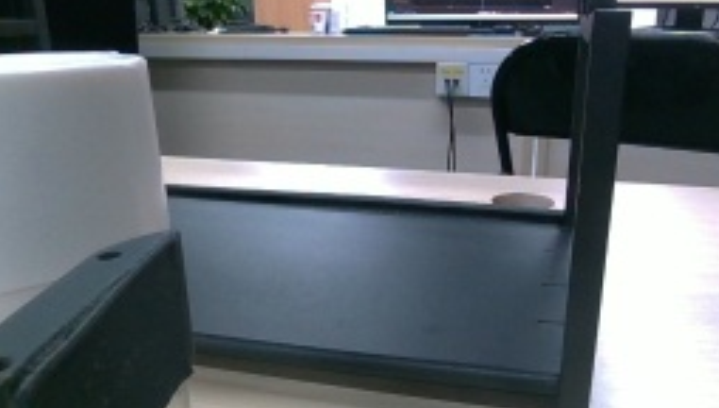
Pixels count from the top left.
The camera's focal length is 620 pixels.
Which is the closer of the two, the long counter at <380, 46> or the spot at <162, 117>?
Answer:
long counter at <380, 46>
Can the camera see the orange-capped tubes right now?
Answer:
Nope.
